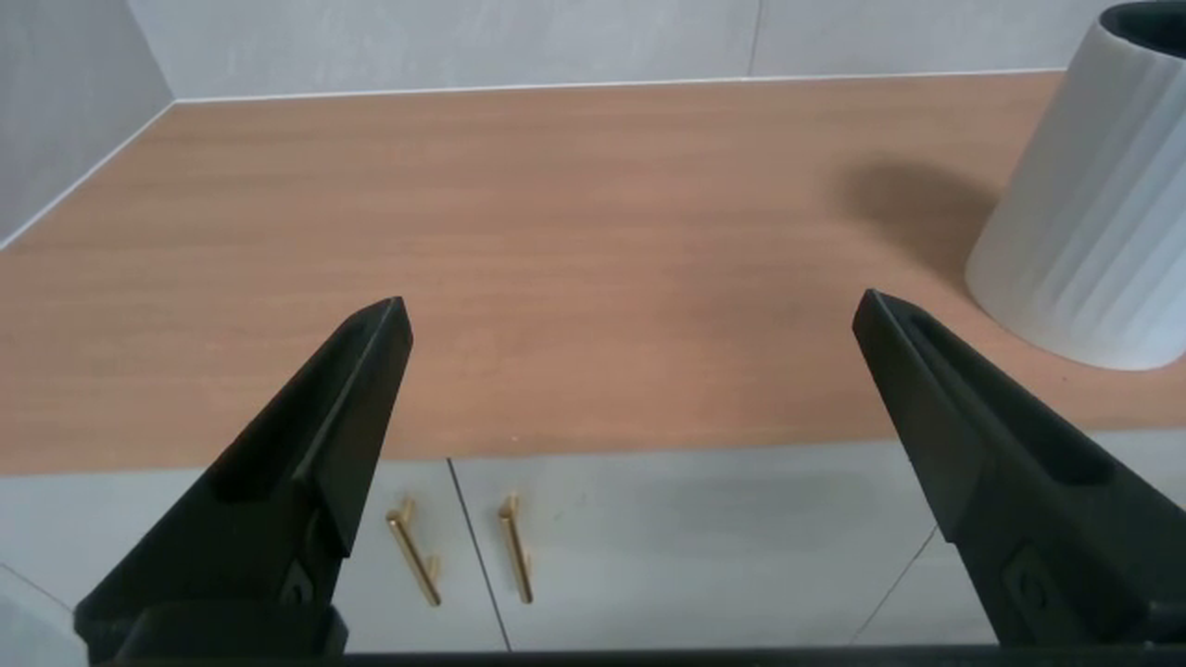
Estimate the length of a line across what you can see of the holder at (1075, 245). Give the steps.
True span: about 19.6 cm
Opposite edges: (1075, 52), (1075, 360)
Span in the image = 360 - 52 = 308 px
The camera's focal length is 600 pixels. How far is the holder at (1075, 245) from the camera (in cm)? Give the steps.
Distance = focal length * true span / span in the image = 600 * 19.6 / 308 = 38.2 cm
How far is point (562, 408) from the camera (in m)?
0.381
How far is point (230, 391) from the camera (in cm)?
39.5
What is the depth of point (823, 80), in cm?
80.9
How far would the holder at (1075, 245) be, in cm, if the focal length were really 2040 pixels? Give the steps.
Distance = focal length * true span / span in the image = 2040 * 19.6 / 308 = 129.8 cm
